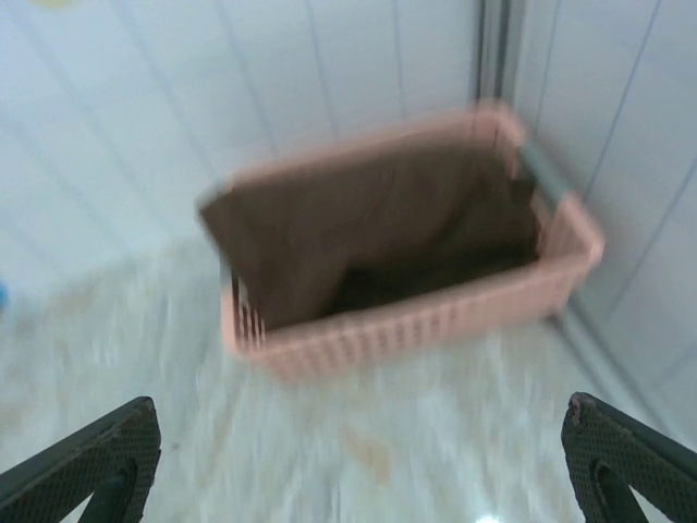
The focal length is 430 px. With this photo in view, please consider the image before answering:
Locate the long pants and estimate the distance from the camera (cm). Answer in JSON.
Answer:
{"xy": [370, 229], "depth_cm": 34.5}

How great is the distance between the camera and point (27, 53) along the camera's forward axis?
12.99 inches

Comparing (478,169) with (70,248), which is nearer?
(478,169)

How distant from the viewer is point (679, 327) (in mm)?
305

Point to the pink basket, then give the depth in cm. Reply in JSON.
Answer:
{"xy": [435, 315], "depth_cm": 33.3}

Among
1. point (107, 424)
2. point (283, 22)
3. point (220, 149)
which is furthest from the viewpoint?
point (220, 149)

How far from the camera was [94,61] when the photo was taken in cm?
34.6

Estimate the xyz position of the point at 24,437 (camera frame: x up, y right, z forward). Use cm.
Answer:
(-16.3, -30.8, 39.7)

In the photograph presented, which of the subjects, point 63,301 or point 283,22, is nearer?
point 283,22

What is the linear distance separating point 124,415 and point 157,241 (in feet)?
1.532

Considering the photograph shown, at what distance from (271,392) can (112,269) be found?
10.73 inches

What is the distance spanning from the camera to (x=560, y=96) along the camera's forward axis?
1.191 ft

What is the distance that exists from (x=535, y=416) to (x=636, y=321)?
0.117 metres

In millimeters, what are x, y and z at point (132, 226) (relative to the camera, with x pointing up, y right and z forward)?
(41, -249, 479)

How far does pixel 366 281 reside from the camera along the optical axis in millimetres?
351

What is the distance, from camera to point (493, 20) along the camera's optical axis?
387 mm

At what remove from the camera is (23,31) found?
1.045 feet

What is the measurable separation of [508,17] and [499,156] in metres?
0.124

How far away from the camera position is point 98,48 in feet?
1.115
